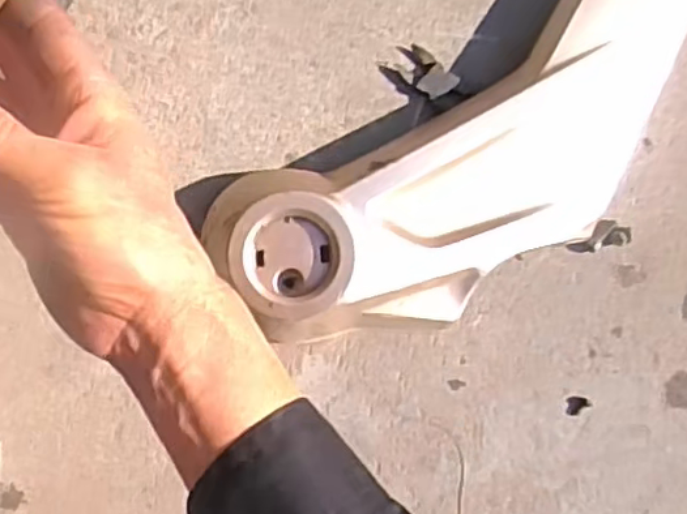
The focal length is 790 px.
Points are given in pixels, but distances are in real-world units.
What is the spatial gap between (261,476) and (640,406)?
35.6 centimetres

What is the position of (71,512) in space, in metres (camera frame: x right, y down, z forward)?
(-0.183, 0.171, 0.496)

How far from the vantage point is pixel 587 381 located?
548 millimetres

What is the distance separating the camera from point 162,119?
1.706 ft

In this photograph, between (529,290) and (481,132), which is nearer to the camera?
(481,132)

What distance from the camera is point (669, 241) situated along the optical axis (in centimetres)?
55.8

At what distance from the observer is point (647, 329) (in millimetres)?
555

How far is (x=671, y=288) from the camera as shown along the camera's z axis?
0.558m

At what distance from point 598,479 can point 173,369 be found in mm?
364

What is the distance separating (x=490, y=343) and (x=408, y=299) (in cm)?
7.9

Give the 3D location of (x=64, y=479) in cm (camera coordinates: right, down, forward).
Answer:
(-18.7, 14.9, 49.6)

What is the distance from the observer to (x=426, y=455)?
0.533m

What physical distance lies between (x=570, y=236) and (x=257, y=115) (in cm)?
21.4

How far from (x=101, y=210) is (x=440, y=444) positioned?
33.4 centimetres

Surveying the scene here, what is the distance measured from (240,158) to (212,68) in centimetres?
6.2

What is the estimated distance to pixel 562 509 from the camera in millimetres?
542

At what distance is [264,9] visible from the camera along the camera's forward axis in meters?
0.533

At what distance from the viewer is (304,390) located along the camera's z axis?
0.529m

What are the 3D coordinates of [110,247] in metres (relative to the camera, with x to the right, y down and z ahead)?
(-0.085, -0.003, 0.277)

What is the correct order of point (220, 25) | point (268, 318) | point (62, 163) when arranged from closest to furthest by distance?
point (62, 163) < point (268, 318) < point (220, 25)

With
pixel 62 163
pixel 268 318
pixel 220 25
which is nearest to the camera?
pixel 62 163

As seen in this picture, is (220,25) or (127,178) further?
(220,25)

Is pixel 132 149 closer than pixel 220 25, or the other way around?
pixel 132 149
